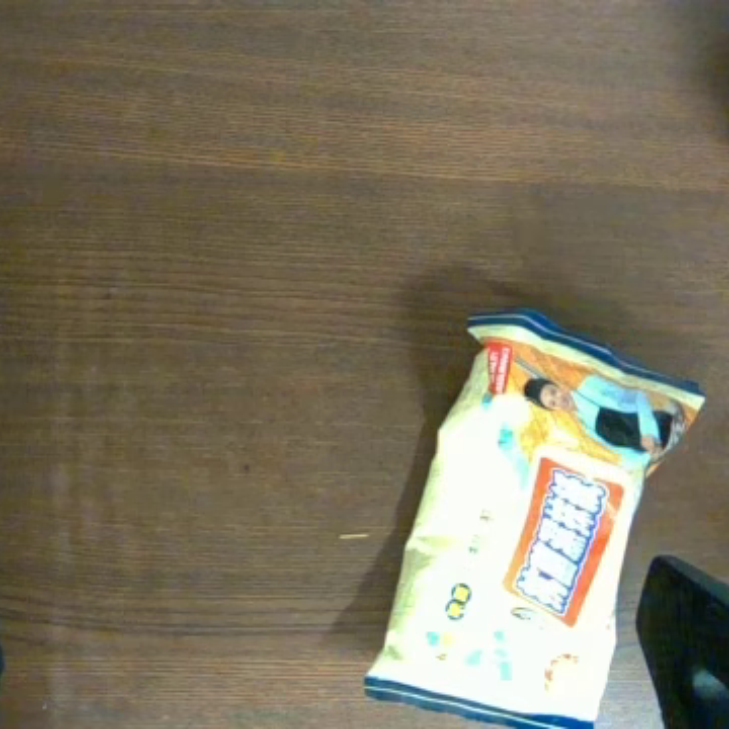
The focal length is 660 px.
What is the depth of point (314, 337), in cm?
38.4
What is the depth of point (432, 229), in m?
0.395
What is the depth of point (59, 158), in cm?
38.6
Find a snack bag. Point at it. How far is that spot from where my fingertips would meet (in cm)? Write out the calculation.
Where the fingertips would meet: pixel (314, 598), depth ≈ 9.5 cm
Snack bag: pixel (568, 422), depth ≈ 33.8 cm
Forward = object depth − fingertip depth = 33.8 − 9.5 = 24.3 cm
Right of the fingertips ≈ 12.8 cm
Down from the fingertips ≈ -0.5 cm
Straight-line distance = √(forward² + right² + down²) = √(24.3² + 12.8² + (-0.5)²) = 27.5 cm
